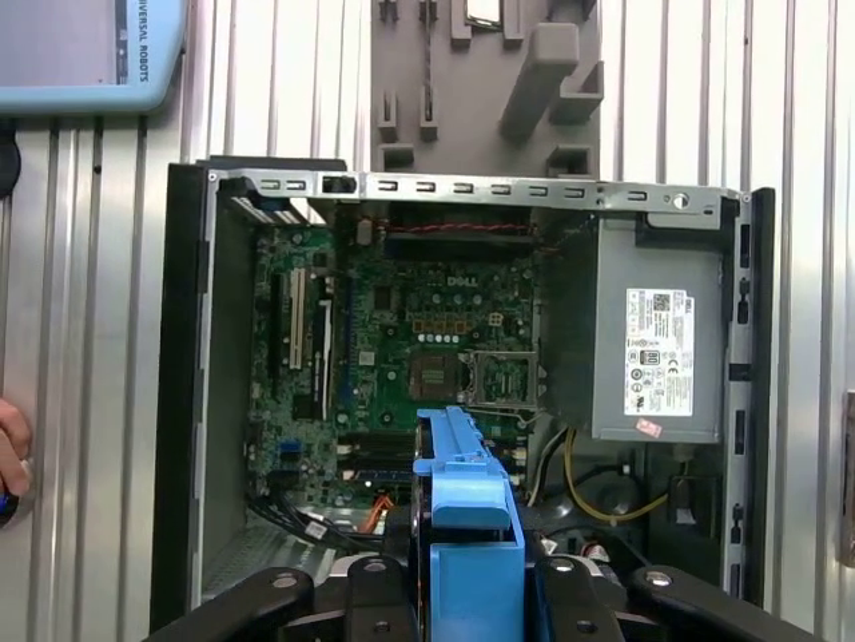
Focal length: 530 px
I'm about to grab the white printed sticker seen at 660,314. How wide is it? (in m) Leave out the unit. 0.042
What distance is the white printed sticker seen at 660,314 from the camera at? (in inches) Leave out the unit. 12.8
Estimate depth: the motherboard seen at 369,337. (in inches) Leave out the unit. 18.2
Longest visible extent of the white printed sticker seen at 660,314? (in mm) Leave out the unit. 76
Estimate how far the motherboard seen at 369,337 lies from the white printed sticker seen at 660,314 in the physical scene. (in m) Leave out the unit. 0.238
